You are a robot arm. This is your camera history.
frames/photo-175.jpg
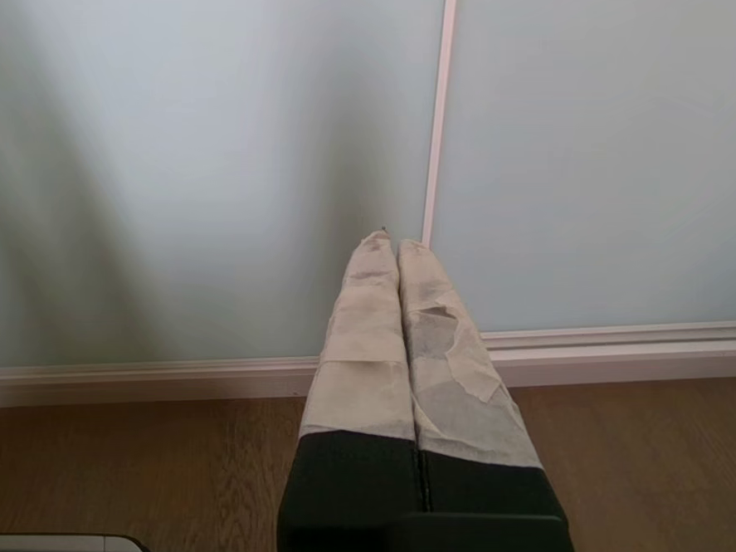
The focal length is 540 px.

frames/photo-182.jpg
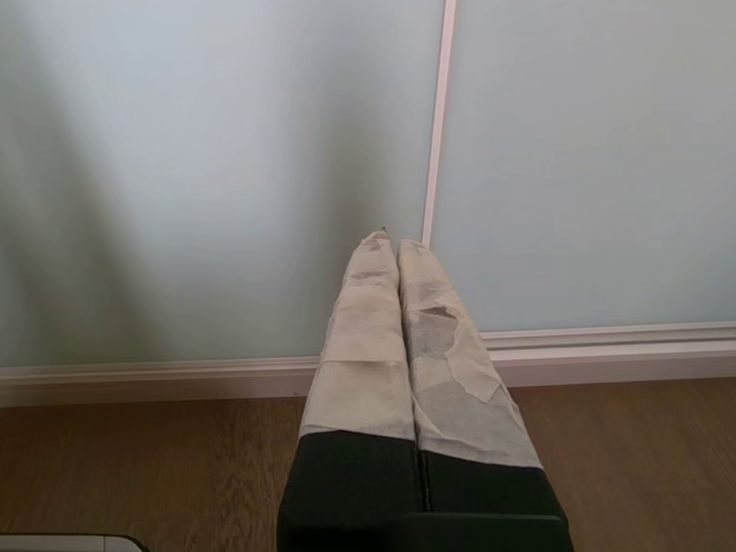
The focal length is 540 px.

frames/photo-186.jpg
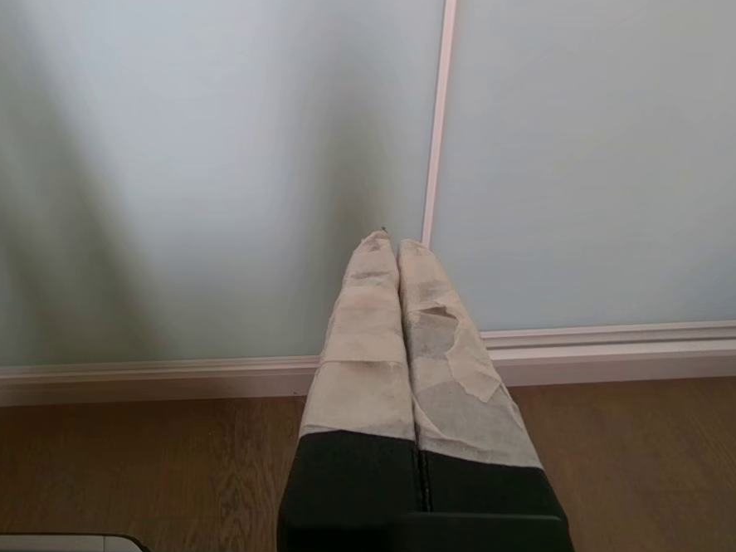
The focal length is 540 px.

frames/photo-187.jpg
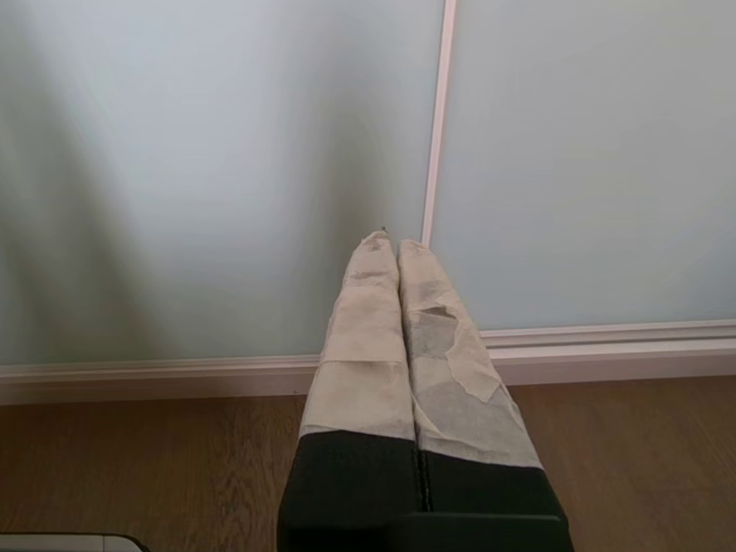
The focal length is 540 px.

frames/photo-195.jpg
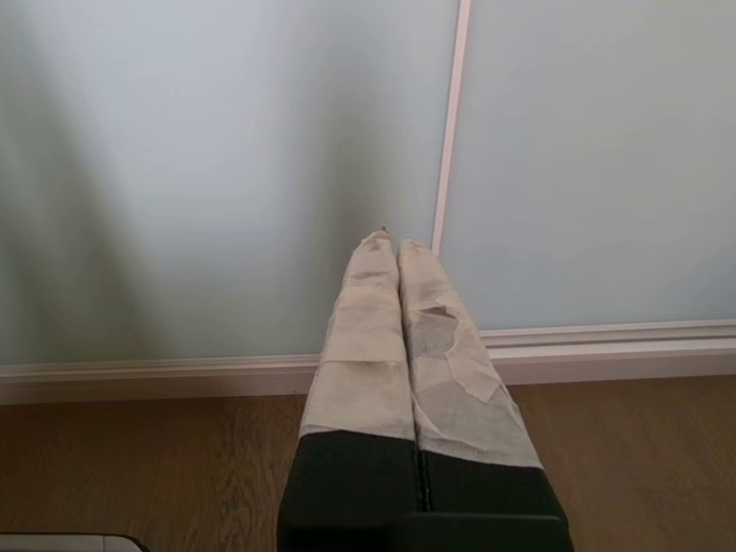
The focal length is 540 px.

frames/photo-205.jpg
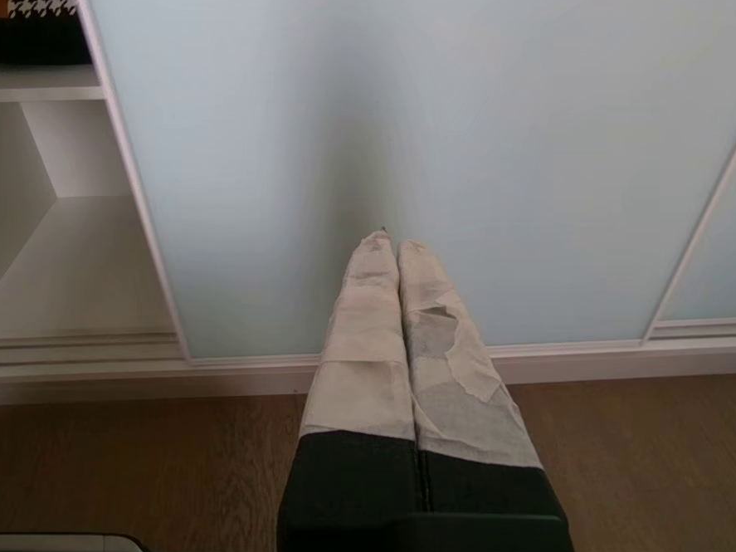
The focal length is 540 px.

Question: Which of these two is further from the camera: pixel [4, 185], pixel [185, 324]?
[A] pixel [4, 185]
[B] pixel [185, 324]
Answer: A

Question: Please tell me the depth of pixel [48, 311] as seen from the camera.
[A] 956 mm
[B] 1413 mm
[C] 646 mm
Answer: A

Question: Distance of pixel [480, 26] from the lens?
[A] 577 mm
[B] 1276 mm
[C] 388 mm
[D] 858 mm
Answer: A

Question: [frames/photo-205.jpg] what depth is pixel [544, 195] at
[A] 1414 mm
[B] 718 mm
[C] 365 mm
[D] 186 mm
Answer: B

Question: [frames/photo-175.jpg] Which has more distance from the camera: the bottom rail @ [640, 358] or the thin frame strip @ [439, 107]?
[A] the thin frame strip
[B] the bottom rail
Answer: B

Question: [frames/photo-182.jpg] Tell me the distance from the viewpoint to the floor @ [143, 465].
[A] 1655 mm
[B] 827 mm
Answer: B

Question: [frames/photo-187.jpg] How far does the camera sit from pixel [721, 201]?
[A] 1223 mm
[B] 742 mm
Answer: B

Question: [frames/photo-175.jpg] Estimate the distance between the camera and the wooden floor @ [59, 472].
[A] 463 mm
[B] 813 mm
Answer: B

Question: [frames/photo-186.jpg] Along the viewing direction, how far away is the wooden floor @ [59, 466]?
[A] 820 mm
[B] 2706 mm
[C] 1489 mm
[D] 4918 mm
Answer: A

